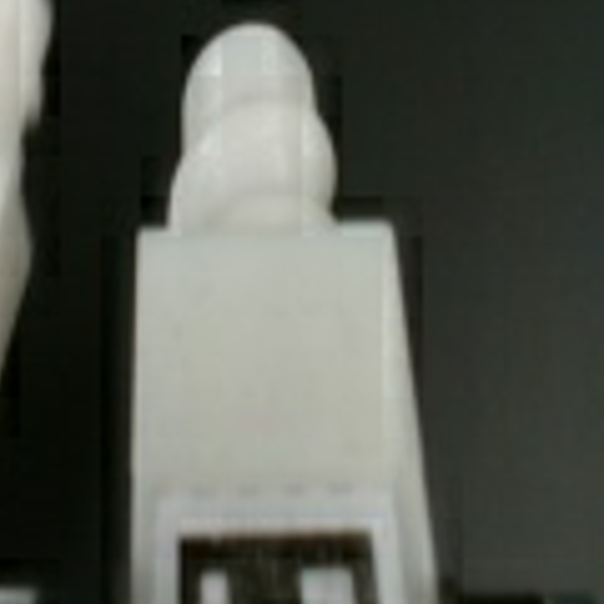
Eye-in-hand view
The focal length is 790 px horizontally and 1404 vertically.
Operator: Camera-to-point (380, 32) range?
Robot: 0.185 m
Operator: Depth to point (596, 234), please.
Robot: 0.188 m
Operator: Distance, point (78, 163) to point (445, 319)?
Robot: 0.082 m
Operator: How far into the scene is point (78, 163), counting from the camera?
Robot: 0.165 m
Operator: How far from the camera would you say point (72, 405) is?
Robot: 0.157 m
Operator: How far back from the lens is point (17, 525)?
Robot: 0.151 m
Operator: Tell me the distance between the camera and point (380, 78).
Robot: 0.183 m
